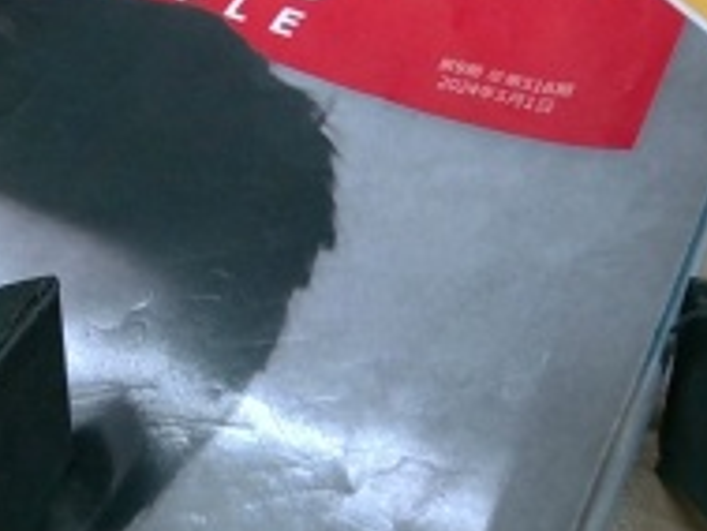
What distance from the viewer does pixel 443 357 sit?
107mm

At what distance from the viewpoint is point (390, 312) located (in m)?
0.110

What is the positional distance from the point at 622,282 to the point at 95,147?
7.9cm

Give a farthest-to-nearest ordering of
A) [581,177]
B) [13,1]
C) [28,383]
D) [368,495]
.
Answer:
[13,1] → [581,177] → [368,495] → [28,383]

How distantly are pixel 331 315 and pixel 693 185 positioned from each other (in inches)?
2.12

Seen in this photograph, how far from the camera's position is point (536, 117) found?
12.6cm

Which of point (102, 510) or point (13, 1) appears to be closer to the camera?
point (102, 510)

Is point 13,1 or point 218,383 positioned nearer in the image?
point 218,383

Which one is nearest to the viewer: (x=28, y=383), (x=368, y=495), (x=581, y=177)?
(x=28, y=383)

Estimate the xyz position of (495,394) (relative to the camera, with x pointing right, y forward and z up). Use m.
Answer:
(0.018, 0.104, -0.016)

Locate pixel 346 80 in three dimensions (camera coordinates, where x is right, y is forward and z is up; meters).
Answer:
(-0.001, 0.132, 0.030)

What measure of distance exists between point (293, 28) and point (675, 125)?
6.3 cm

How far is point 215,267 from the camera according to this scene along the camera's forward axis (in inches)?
4.48

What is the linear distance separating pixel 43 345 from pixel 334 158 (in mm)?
57

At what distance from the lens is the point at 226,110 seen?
129 mm

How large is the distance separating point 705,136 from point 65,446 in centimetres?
9.6

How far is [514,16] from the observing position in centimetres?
13.6

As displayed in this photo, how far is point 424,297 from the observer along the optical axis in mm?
111

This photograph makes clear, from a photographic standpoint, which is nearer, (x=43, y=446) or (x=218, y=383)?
(x=43, y=446)

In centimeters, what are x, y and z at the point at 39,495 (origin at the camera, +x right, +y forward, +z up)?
(-3.1, 7.9, -2.3)

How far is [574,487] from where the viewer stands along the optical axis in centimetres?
9.8

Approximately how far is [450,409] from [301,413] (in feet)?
0.062

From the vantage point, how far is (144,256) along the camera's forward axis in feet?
0.376
